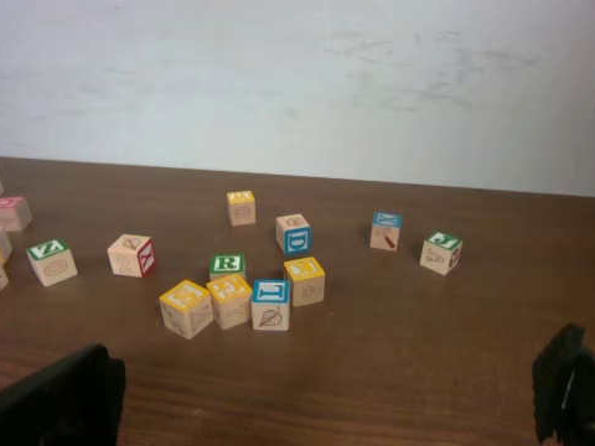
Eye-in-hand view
**Question:** What does the wooden letter block at (232, 291) measure across? (in mm) Just the number.
**Answer:** 32

